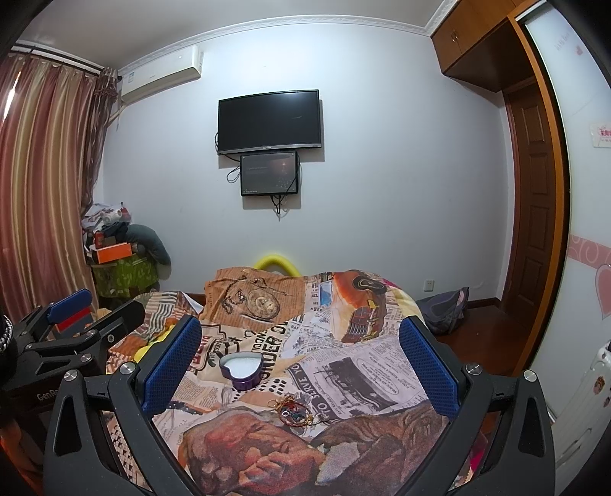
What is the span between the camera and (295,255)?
1676mm

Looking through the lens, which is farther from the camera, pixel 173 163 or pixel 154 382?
pixel 173 163

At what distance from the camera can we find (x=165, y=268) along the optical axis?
1781 millimetres

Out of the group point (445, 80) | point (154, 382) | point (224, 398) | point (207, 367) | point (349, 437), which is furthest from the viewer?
point (445, 80)

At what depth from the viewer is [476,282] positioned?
5.294ft

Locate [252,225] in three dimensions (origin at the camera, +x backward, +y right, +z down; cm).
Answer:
(-165.3, -31.7, -18.9)

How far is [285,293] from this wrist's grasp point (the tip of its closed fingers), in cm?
82.8

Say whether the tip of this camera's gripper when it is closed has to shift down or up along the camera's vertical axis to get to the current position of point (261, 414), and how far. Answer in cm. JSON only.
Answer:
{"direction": "down", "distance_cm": 21.4}

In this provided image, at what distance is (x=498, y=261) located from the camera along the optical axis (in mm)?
1546

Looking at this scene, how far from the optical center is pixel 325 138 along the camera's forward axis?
147.6 centimetres

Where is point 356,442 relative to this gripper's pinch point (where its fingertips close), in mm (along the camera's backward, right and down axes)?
(-107, 79, 222)

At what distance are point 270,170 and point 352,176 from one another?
0.548 meters

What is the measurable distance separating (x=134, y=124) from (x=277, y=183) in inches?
60.00

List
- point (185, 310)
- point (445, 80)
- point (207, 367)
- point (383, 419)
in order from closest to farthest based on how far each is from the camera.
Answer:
1. point (383, 419)
2. point (207, 367)
3. point (185, 310)
4. point (445, 80)

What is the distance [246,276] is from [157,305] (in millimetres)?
597

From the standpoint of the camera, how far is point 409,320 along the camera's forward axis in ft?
0.337

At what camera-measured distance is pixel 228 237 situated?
1.684 m

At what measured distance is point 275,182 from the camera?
4.925ft

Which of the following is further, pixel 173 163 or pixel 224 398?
pixel 173 163

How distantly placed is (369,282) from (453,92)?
5.803ft

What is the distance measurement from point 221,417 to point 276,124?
1.582 meters

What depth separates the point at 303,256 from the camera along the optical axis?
167.4cm

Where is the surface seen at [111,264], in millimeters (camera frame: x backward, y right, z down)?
(-1298, -1329, 88)

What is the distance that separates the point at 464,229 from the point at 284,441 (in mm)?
1909

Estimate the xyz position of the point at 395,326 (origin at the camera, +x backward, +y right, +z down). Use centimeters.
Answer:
(-63.3, 28.9, 21.9)

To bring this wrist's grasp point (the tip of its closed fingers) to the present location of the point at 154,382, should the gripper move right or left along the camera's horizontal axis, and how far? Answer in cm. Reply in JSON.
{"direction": "left", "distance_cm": 5.1}

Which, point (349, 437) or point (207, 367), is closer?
point (349, 437)
